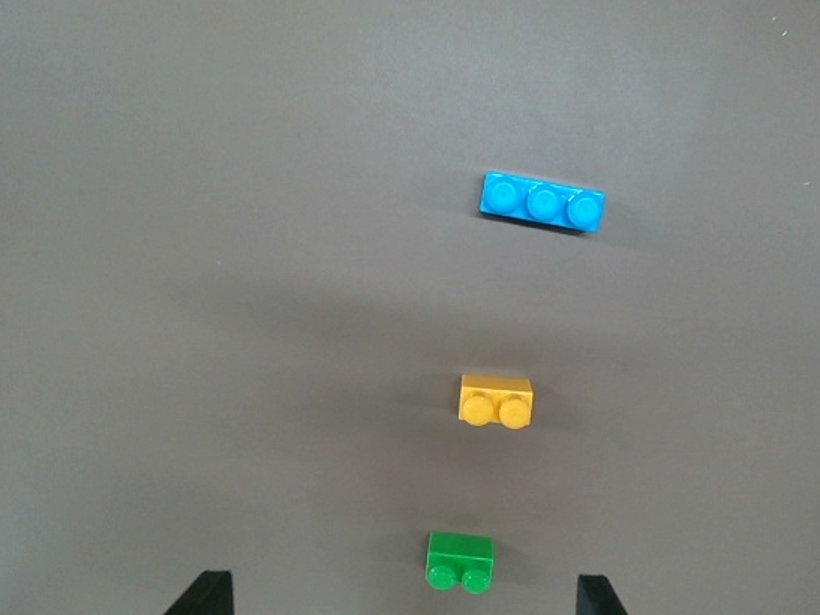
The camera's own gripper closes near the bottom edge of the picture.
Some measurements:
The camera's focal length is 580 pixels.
Question: What advance is still needed to bring the fingertips level with the blue three-stud brick at x=543, y=201, in millimeters? Number only.
Answer: 294

Question: Is the yellow block located on the left relative to the gripper in this image? Reply YES or NO.
Answer: NO

Question: What's the distance from the claw tips to the green two-stud brick at x=460, y=561, in millimeters? Number only.
Answer: 406

Question: From the gripper's perspective, how far above or below its aim is the blue three-stud brick at x=543, y=201, in millimeters? Number only. Count down as positive.
Answer: -163

Question: Question for the scene: gripper goes 100 millimetres ahead in its facing direction — is the yellow block still beyond it? Reply YES or NO.
Answer: YES

Question: Vertically, in the gripper's view, how far is the yellow block from the jaws' center line, in millimeters? Number only. Count down as positive.
Answer: -2

